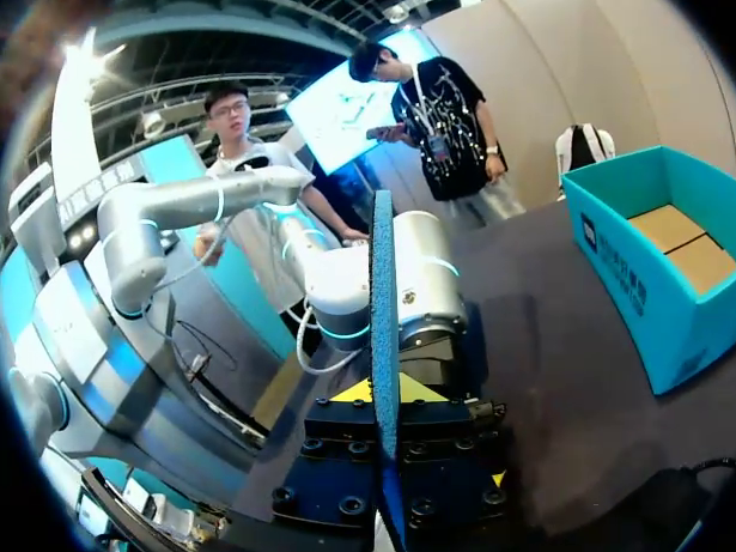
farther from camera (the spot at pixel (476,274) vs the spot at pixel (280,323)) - the spot at pixel (280,323)
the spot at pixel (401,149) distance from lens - 1.74 m
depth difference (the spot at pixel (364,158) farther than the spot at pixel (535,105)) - 0.80 m
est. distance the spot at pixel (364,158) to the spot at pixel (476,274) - 1.70 m
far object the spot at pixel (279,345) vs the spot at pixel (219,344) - the spot at pixel (279,345)
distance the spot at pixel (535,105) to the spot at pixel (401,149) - 1.06 m
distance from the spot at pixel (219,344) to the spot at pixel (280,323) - 0.73 m
